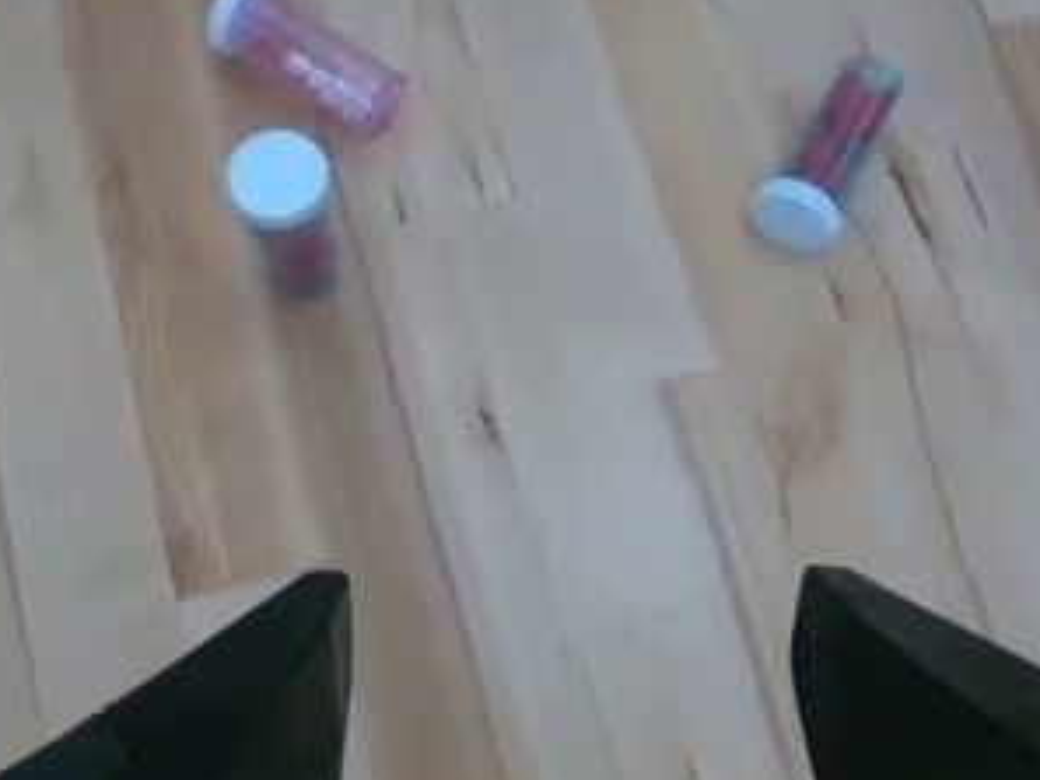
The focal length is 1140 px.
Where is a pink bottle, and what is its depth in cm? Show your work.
Location: (264, 33)
Edge pixels: (219, 0), (393, 117)
Apparent size = √((393 − 219)² + (117 − 0)²) = 210 px
Real size ≈ 6.5 cm
Distance = focal length × real size ÷ apparent size = 1140 × 6.5 ÷ 210 = 35.3 cm
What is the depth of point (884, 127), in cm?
37.4
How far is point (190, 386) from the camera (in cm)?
34.6
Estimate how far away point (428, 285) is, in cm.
35.6
